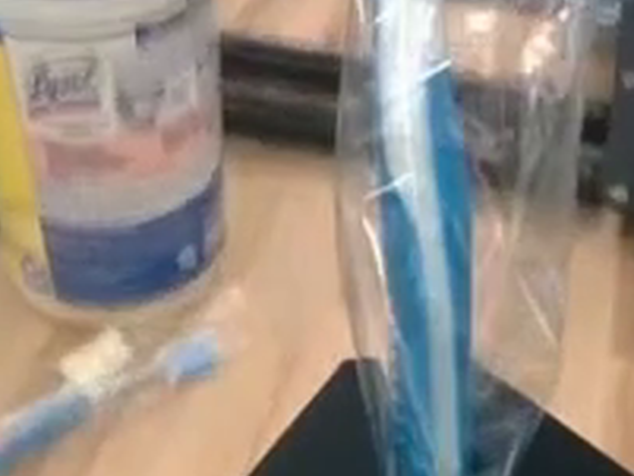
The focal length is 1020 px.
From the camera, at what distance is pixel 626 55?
1.945ft

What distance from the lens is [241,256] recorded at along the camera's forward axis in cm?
51.4

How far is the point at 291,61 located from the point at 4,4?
0.880ft

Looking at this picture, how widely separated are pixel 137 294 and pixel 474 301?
0.382 metres

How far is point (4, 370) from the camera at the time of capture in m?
0.458

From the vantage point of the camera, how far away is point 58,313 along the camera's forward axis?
0.467 m

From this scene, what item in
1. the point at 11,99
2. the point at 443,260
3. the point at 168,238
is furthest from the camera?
the point at 168,238

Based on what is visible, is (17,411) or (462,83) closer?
(462,83)

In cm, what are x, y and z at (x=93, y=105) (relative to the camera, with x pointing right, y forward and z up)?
(-8.4, 38.4, 5.0)

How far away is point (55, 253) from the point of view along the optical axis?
1.438 ft

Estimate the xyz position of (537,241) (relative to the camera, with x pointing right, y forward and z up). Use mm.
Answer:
(18, 86, 0)

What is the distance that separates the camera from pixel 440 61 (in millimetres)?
86

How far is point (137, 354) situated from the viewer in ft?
1.478

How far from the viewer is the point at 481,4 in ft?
0.286

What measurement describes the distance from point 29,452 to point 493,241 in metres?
0.376

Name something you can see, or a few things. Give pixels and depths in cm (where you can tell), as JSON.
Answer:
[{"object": "clear wrapper", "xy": [443, 20]}, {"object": "handle", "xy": [430, 471], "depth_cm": 8.0}, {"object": "white round canister", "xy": [77, 55], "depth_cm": 36.9}, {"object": "loose toothbrush", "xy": [14, 446], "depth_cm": 41.7}]

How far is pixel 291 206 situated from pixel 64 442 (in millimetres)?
178
